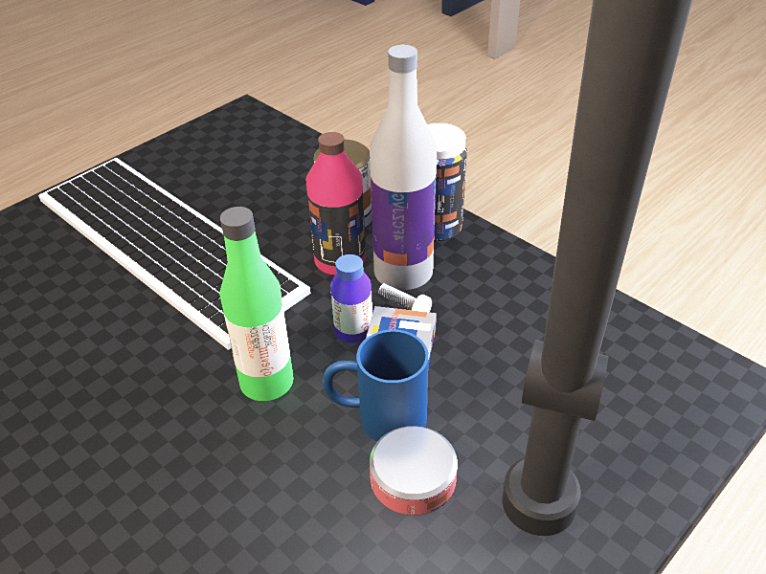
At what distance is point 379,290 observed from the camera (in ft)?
3.147

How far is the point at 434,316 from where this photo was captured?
0.914 m

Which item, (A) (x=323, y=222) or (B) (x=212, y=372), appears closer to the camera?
(B) (x=212, y=372)

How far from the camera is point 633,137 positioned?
1.262ft

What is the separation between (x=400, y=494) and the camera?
2.404ft

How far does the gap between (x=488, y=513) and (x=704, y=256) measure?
1.483 m

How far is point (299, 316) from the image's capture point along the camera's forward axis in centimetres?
95.6

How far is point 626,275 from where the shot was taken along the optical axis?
1971 mm

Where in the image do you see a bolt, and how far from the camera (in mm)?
[405,298], 944 mm

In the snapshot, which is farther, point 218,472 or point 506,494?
point 218,472

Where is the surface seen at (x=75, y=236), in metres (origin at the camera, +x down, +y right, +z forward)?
(-0.069, -0.422, 1.079)

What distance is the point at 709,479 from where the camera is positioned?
776 millimetres

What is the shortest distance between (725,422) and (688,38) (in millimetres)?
2476

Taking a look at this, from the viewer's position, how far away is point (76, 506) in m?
0.768

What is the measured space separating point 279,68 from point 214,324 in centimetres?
206.8

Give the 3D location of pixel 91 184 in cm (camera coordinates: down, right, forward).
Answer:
(-15.0, -42.5, 114.6)

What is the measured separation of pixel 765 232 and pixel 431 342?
153.9 cm

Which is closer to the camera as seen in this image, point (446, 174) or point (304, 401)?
point (304, 401)
